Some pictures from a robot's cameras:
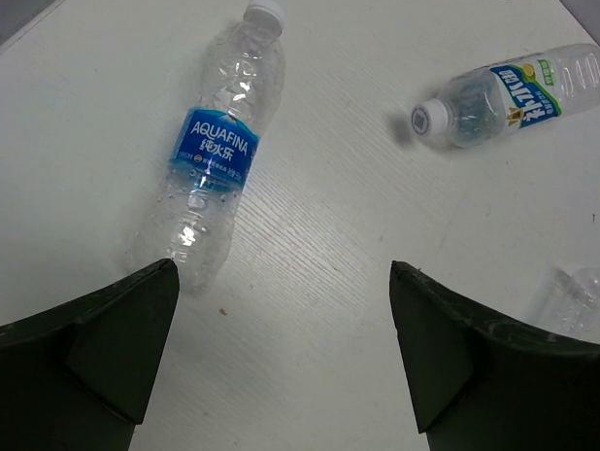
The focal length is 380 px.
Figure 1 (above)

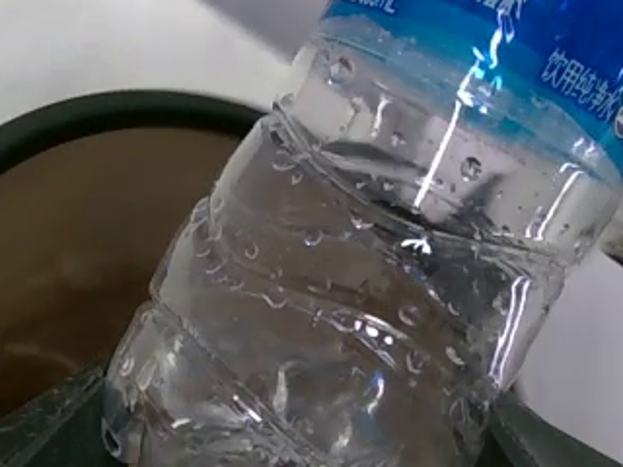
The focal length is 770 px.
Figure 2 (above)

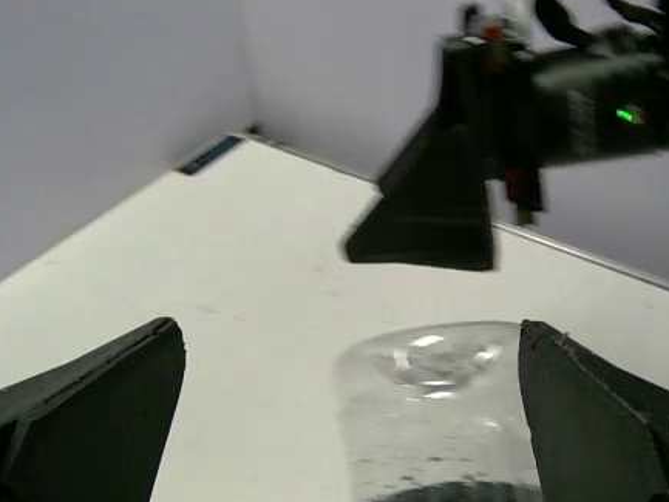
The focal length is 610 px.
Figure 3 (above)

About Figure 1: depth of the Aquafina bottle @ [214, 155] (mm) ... 254
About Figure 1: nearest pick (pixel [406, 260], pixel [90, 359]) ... pixel [90, 359]
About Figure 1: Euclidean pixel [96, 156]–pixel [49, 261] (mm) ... 86
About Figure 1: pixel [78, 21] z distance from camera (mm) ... 293
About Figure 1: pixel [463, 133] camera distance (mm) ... 339
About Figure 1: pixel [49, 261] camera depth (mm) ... 275
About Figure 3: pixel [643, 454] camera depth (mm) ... 76
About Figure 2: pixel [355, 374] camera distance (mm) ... 114
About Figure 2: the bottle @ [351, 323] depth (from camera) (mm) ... 115
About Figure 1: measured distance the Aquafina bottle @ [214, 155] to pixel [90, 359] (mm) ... 183
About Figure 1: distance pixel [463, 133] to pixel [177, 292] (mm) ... 292
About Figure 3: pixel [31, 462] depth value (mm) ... 88
